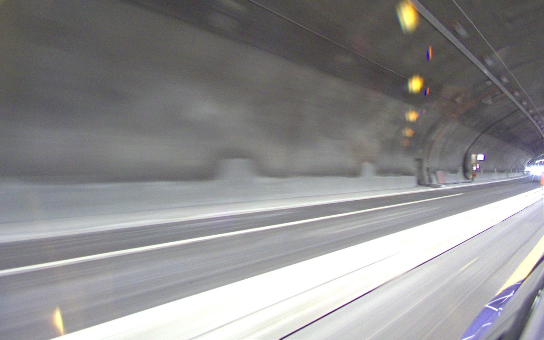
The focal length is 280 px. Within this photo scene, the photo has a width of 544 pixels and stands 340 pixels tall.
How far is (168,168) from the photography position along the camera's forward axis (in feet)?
30.6

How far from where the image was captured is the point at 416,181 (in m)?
21.8

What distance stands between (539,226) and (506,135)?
38778 millimetres

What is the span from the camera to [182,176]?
31.6 feet

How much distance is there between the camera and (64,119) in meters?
7.49

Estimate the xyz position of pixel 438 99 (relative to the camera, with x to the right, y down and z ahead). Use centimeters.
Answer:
(1132, -433, 1876)

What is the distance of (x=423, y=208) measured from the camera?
418 inches

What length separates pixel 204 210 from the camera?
8954 millimetres

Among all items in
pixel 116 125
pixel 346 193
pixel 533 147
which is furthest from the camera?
pixel 533 147

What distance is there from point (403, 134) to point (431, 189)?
14.0 ft

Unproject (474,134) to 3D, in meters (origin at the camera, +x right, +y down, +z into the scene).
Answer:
(21.35, -3.22, 29.08)

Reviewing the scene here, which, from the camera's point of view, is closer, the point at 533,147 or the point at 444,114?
the point at 444,114

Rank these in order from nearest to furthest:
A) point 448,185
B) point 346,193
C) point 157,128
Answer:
point 157,128
point 346,193
point 448,185

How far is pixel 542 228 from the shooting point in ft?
23.2

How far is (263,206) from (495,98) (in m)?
23.5

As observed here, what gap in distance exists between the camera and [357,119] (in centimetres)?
1557

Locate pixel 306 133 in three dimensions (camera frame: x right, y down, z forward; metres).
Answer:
(1.85, -1.53, 13.53)

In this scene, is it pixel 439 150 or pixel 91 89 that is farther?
pixel 439 150

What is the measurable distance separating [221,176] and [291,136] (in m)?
4.00

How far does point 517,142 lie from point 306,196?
164 ft

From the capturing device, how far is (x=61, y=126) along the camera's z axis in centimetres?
749

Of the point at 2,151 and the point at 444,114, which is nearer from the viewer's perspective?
the point at 2,151

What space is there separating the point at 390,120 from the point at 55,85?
1688 centimetres
